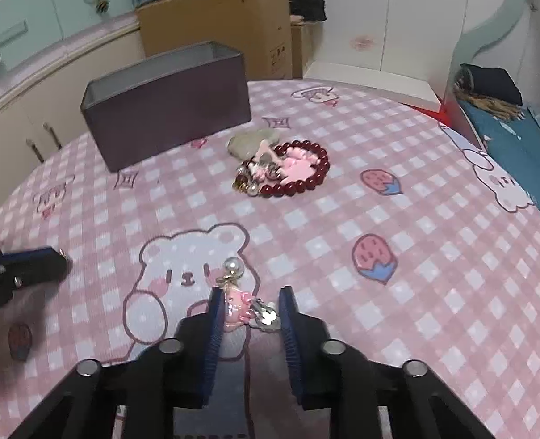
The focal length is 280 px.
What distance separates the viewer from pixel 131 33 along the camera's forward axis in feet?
2.348

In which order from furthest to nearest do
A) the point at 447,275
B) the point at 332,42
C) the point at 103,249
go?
1. the point at 332,42
2. the point at 103,249
3. the point at 447,275

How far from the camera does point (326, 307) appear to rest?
0.132m

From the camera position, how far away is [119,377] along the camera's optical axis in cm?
6.2

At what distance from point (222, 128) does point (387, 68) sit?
1386 millimetres

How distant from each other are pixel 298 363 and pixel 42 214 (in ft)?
0.814

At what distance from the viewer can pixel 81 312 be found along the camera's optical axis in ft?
0.428

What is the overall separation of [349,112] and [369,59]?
1.288 meters

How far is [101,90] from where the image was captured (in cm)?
23.2

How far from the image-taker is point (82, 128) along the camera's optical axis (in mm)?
670

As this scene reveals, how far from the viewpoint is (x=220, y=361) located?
11.6cm

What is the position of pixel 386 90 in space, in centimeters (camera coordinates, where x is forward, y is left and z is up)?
(104.7, -51.7, 56.6)

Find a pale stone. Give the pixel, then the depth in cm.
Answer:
(252, 141), 21.4 cm

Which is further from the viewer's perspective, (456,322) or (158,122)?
(158,122)

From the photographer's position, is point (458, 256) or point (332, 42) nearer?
point (458, 256)

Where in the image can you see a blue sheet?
[529,177]

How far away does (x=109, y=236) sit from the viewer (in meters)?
0.169

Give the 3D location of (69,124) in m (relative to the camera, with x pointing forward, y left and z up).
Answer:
(0.618, 0.579, 0.283)

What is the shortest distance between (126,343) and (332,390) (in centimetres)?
11.0
